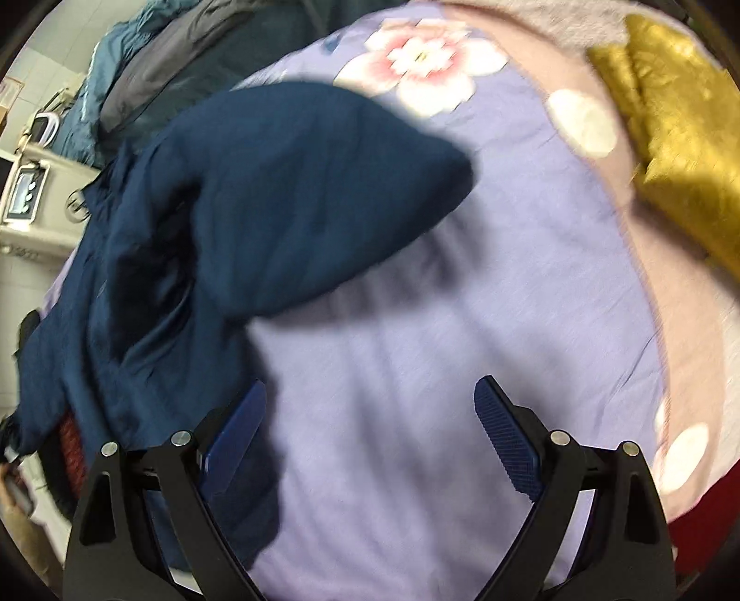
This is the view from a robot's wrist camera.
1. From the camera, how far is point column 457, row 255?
17.7 cm
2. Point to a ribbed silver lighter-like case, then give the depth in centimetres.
Not in frame
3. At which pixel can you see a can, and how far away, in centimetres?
Can not visible
